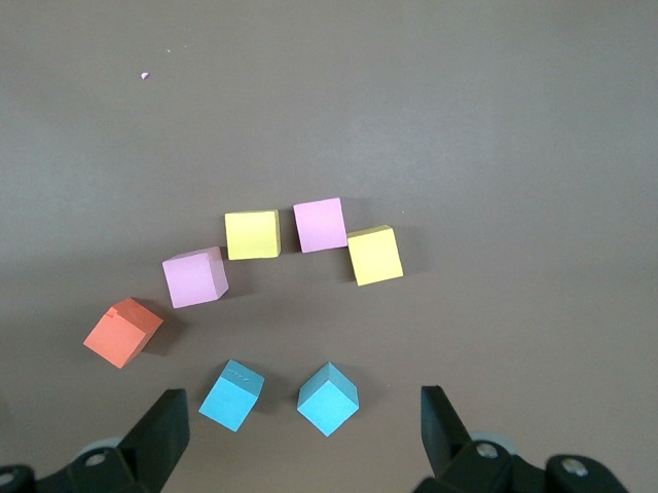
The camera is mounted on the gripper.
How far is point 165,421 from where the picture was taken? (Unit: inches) approximately 5.0 inches
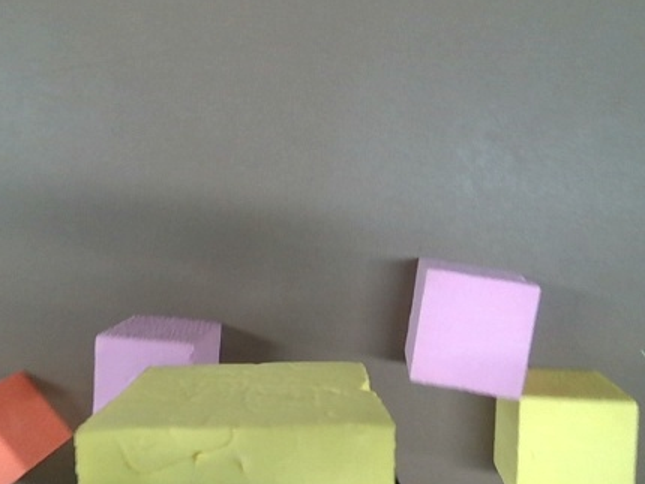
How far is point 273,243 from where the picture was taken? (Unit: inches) approximately 14.6 inches
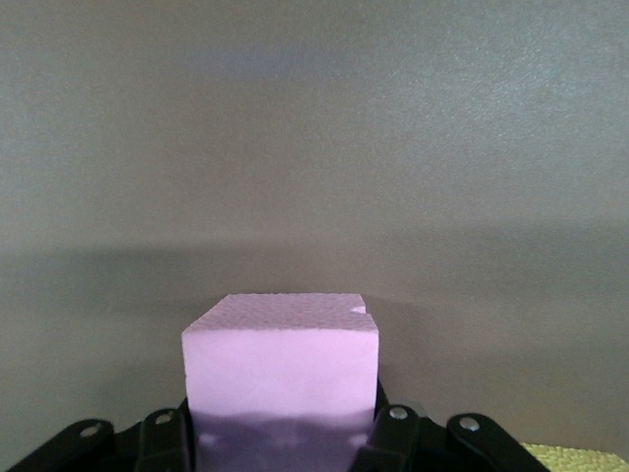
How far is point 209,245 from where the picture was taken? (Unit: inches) approximately 6.8 inches
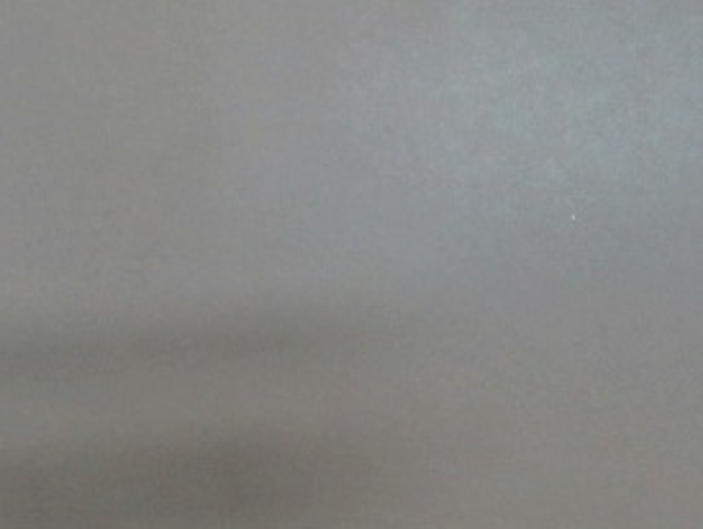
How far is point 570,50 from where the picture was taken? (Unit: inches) approximately 22.7 inches
